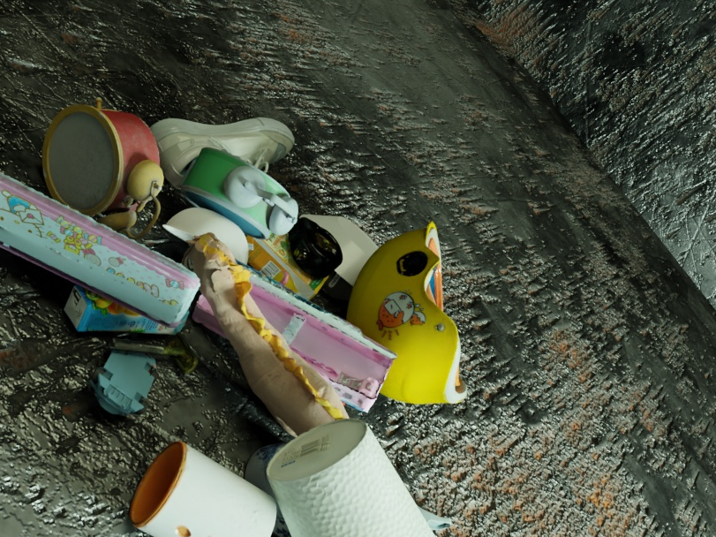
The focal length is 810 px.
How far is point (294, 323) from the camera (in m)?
0.871
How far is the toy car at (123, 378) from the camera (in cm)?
78.3
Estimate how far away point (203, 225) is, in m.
0.927
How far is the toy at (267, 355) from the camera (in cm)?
83.0
